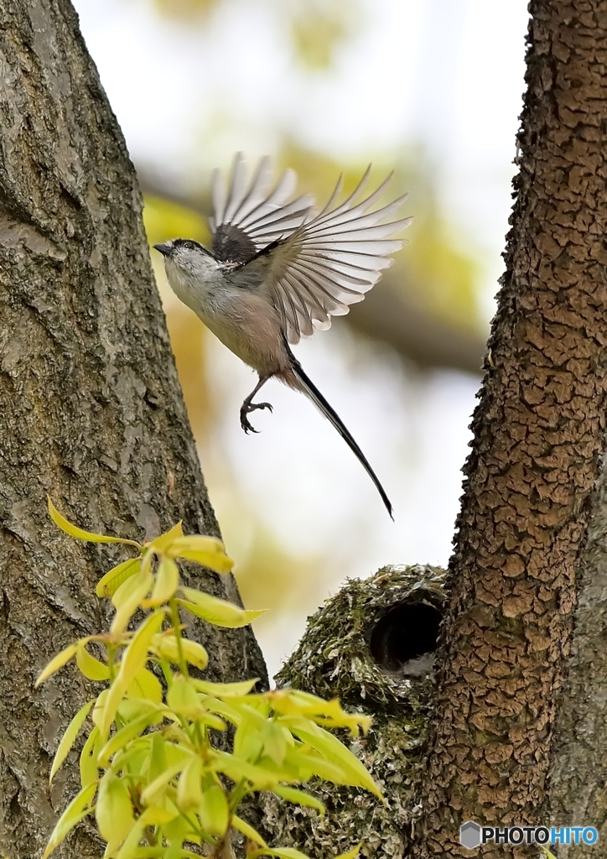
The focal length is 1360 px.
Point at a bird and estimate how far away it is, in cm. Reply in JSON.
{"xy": [282, 274], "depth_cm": 50.2}
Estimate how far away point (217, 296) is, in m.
0.515
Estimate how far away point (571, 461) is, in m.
0.342
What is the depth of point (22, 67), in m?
0.378
